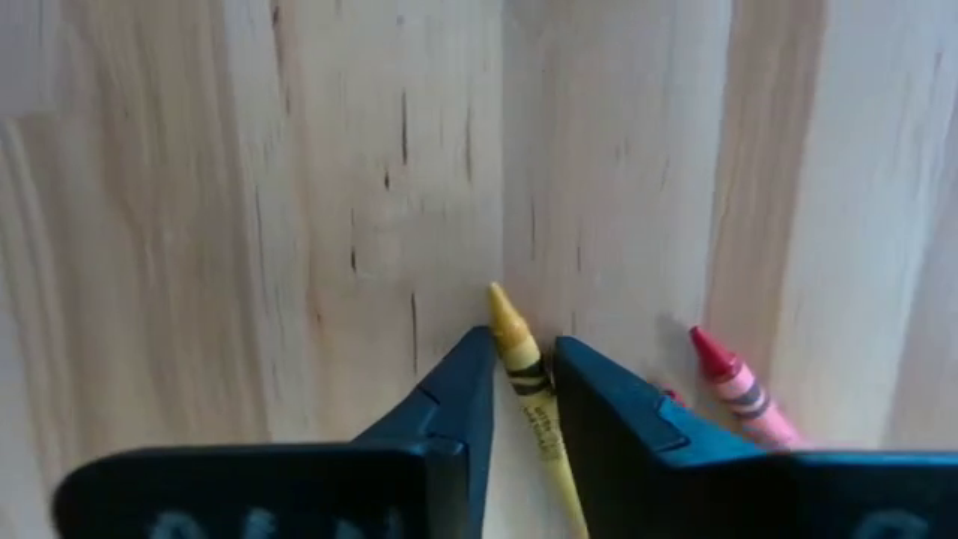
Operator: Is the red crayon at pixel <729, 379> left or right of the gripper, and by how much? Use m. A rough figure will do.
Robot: right by 0.04 metres
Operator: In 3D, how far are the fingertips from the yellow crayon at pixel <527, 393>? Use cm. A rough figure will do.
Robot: about 1 centimetre
